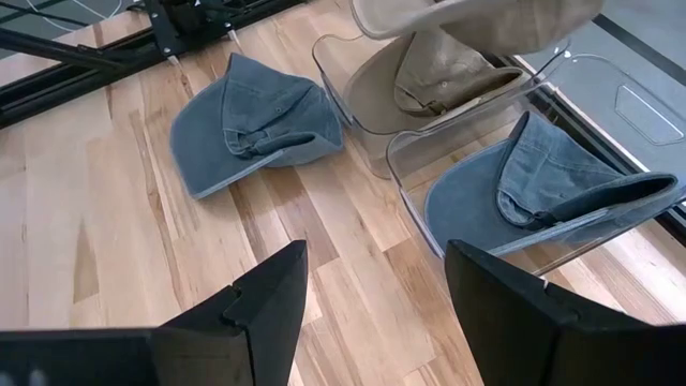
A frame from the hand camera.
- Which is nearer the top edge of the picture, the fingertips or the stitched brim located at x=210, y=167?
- The stitched brim located at x=210, y=167
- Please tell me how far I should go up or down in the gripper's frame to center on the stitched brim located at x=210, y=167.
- Down by 0.073 m
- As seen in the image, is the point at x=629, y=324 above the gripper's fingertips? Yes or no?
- No
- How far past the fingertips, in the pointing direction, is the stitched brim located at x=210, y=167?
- About 0.345 m
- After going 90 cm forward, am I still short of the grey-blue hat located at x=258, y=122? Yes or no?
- No
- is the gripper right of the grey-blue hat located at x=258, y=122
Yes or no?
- Yes
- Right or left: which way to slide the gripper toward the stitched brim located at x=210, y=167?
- Left
